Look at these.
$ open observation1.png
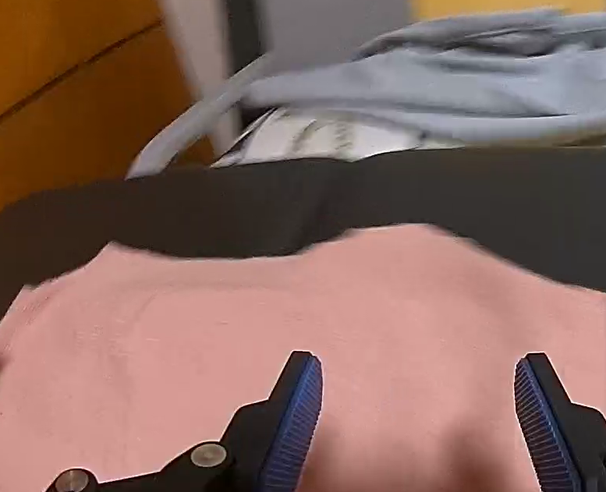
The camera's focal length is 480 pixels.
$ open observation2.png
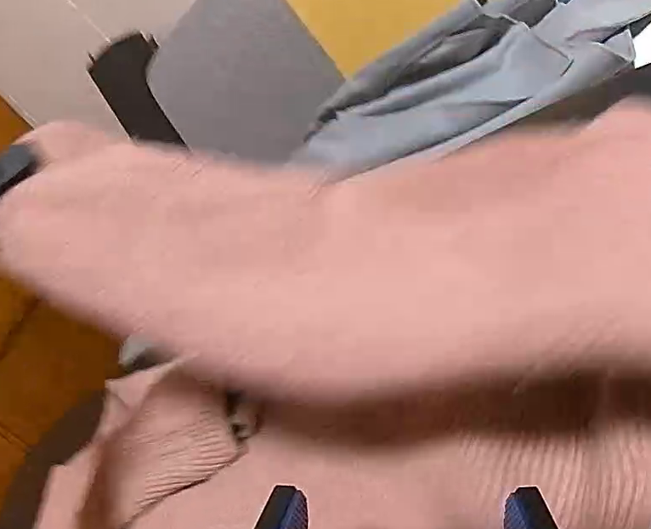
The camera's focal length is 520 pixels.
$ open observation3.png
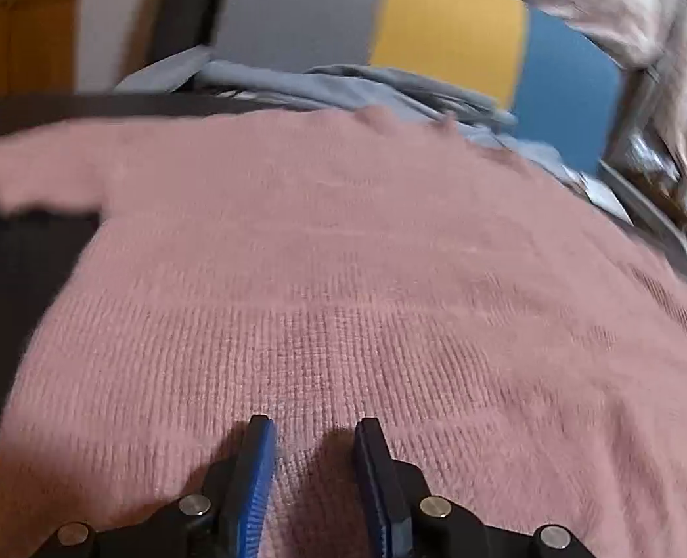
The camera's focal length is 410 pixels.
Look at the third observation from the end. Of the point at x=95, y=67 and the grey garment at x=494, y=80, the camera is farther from the point at x=95, y=67.
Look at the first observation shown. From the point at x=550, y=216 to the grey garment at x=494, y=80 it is 433 millimeters.
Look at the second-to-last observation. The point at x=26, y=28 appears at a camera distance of 1213 millimeters.
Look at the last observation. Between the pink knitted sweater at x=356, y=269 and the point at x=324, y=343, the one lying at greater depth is the pink knitted sweater at x=356, y=269.
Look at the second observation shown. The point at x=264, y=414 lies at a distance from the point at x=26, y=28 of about 1484 millimeters.
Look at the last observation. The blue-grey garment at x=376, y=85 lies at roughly 781 millimeters from the camera.
